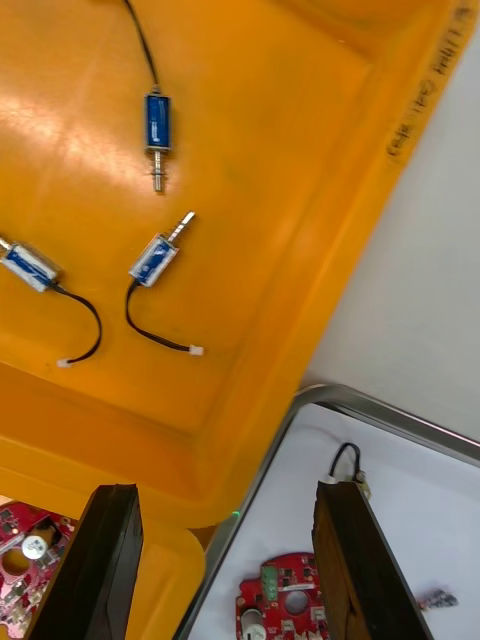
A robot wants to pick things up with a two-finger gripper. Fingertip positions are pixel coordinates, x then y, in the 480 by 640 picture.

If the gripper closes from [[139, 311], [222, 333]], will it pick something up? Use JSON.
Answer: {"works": false, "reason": "misses"}

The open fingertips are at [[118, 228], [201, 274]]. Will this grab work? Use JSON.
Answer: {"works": true}

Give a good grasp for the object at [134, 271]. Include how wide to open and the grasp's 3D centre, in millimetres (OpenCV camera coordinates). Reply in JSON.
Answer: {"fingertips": [[133, 236], [183, 273]], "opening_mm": 37, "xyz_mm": [-44, -34, 242]}

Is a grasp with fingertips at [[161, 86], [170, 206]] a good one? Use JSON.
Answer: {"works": true}

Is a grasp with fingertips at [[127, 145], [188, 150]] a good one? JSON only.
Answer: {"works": true}

